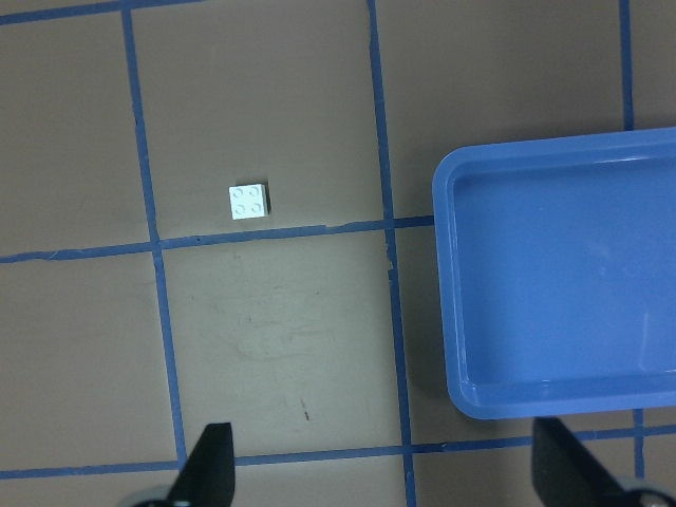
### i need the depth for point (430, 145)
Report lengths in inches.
19.1 in

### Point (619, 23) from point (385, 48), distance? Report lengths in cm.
22.6 cm

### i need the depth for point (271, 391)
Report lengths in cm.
51.6 cm

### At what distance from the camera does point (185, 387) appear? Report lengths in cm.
51.9 cm

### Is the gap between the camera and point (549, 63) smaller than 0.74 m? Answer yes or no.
yes

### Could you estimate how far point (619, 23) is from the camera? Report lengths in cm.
46.9 cm

